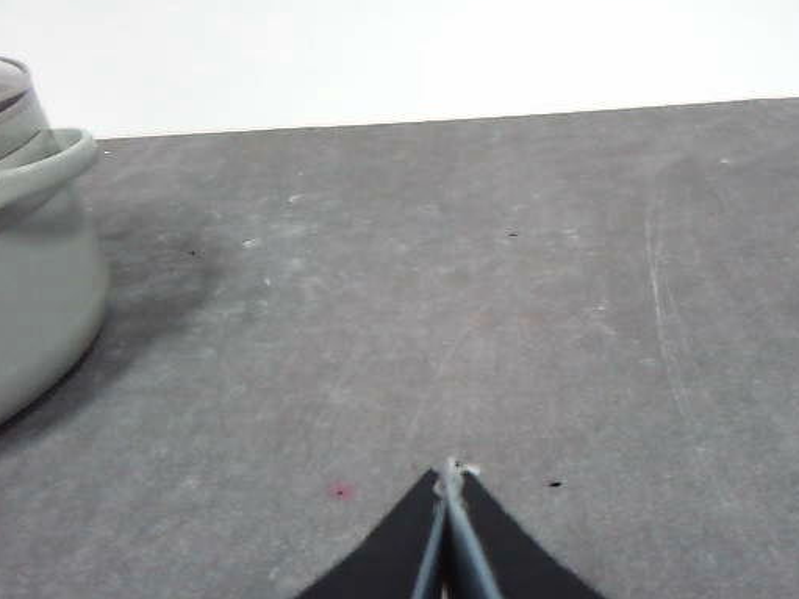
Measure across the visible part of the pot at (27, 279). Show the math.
Real size ≈ 17.0 cm
Edge pixels: (25, 69), (25, 405)
Apparent size = 405 − 69 = 336 px
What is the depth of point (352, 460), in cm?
31.2
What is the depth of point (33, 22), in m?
0.66
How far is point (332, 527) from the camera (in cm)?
28.0
